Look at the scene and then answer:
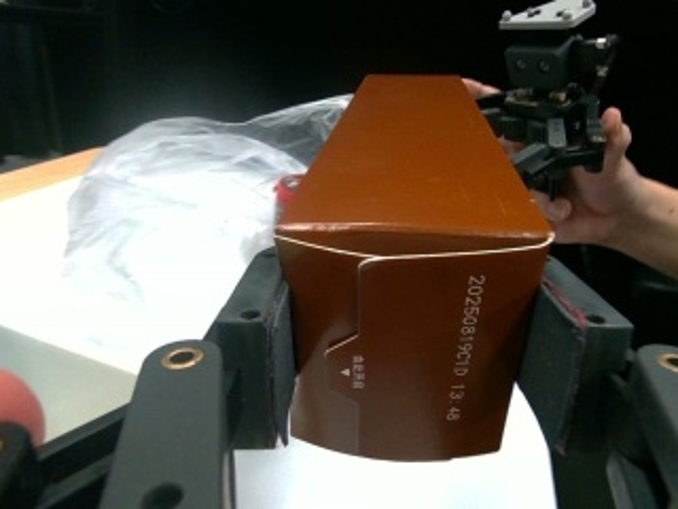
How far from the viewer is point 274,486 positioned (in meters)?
0.230

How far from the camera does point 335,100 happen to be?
430 mm

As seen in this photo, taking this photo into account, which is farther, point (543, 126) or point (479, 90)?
point (479, 90)

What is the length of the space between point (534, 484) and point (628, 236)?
0.212m

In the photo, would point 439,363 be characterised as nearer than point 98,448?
No

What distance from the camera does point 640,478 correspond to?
2.31 inches

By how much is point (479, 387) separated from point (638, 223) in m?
0.330

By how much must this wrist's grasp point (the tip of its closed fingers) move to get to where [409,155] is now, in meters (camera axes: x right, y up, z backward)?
(0.005, 0.034, -0.010)

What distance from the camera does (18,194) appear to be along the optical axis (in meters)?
0.479

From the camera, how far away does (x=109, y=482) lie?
0.155 ft

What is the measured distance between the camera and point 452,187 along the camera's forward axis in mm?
95

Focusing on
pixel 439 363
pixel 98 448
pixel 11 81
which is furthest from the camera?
pixel 11 81

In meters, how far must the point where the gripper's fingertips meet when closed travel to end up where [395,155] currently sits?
0.035

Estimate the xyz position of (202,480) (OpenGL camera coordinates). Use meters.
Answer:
(-0.014, -0.023, -0.047)

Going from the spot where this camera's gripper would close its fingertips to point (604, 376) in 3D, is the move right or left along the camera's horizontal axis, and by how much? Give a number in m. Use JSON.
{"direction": "right", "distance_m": 0.027}

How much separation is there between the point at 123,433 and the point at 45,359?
163 millimetres

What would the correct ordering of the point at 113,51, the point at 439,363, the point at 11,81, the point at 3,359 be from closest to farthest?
the point at 439,363 < the point at 3,359 < the point at 113,51 < the point at 11,81

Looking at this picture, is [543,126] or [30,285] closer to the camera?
[543,126]

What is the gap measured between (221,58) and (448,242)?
1.296 m

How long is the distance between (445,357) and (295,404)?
0.106ft

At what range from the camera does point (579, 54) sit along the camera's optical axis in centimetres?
29.0

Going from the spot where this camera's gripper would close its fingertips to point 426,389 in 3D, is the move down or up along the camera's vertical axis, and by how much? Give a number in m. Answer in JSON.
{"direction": "down", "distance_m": 0.019}

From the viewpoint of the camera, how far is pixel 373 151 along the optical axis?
0.129 metres

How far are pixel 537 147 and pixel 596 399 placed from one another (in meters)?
0.221

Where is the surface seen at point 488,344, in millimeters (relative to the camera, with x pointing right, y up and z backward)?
(28, -17, -85)

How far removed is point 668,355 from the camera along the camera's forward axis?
6.4 centimetres

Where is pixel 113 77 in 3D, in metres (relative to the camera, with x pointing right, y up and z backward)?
(-0.642, 0.505, -1.330)
